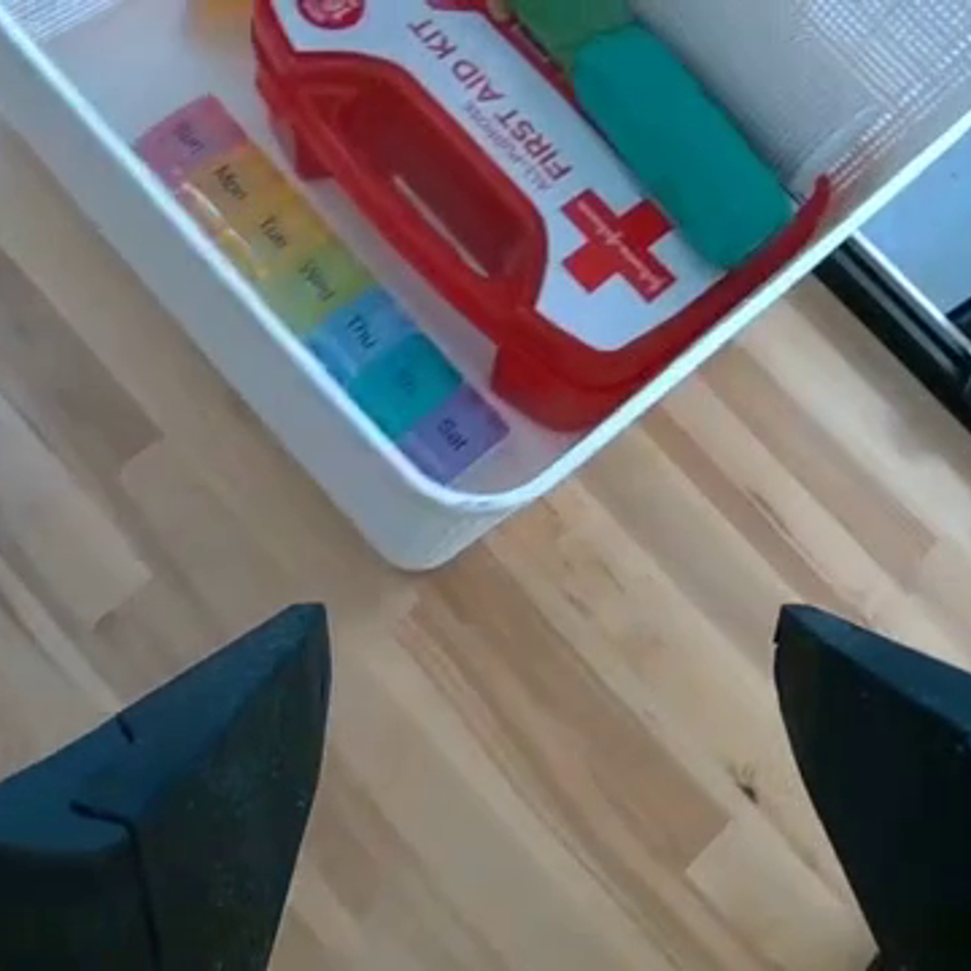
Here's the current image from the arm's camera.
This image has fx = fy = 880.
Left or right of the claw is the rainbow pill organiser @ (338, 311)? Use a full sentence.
The lateral correction needed for the rainbow pill organiser @ (338, 311) is to the left.
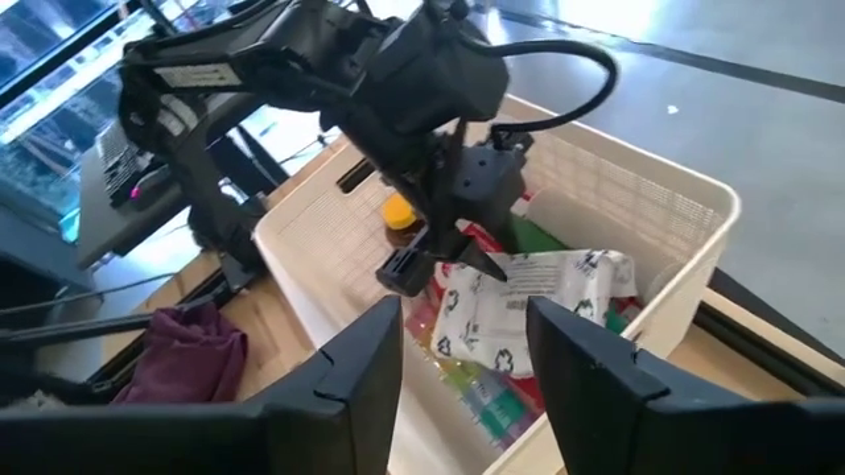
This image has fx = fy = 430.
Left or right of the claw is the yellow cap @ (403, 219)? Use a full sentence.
The lateral correction needed for the yellow cap @ (403, 219) is to the left.
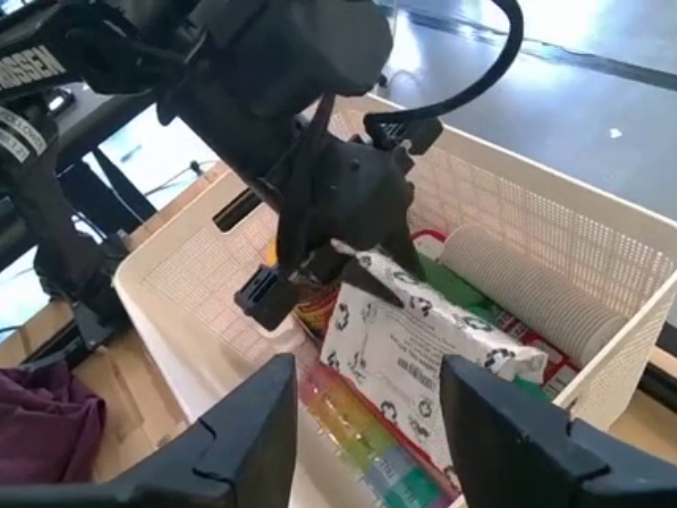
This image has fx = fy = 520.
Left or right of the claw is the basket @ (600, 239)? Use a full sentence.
The lateral correction needed for the basket @ (600, 239) is to the right.
